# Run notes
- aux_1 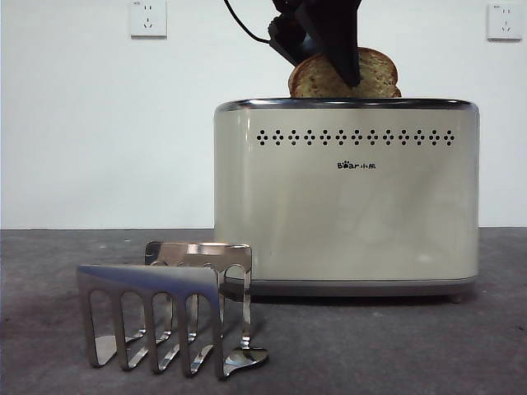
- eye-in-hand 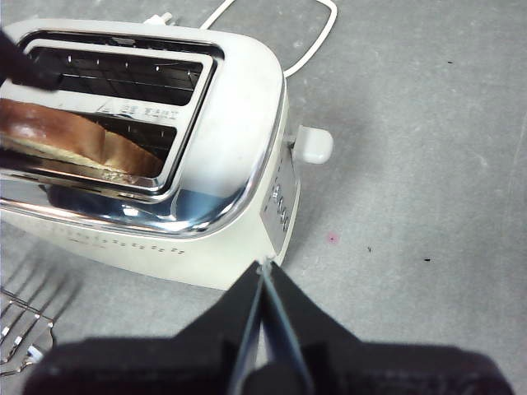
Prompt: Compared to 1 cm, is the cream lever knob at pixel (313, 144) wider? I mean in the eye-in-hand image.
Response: Yes

